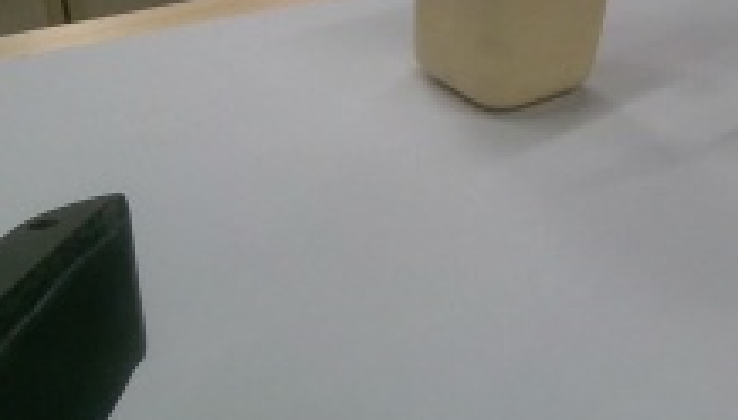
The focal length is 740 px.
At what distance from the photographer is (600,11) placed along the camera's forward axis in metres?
0.37

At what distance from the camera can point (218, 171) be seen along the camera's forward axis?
0.33 meters

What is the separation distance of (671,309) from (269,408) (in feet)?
0.48

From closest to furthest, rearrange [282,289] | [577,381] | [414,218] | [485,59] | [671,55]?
[577,381], [282,289], [414,218], [485,59], [671,55]

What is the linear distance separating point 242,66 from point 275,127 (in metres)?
0.08

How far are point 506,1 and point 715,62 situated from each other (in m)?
0.18

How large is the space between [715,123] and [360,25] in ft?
0.75

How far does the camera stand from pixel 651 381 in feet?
0.77

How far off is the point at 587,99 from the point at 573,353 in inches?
7.70

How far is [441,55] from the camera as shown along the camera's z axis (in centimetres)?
38.6

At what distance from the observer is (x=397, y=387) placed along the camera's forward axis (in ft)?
0.76

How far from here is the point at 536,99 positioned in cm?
38.6

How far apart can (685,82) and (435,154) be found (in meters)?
0.18

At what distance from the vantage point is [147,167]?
1.092 feet

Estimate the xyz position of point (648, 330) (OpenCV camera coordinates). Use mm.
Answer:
(97, 42, 252)

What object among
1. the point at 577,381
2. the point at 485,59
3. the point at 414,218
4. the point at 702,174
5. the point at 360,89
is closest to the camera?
the point at 577,381

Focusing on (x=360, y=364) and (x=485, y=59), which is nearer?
(x=360, y=364)

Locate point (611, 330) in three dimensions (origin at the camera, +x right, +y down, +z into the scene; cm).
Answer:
(8.4, 4.1, 25.1)

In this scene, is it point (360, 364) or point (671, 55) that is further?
point (671, 55)

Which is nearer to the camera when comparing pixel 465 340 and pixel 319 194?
pixel 465 340

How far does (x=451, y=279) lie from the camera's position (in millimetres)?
273

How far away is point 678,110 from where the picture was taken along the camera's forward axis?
15.39 inches

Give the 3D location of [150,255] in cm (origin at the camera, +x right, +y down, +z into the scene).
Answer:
(-8.2, 1.7, 28.2)
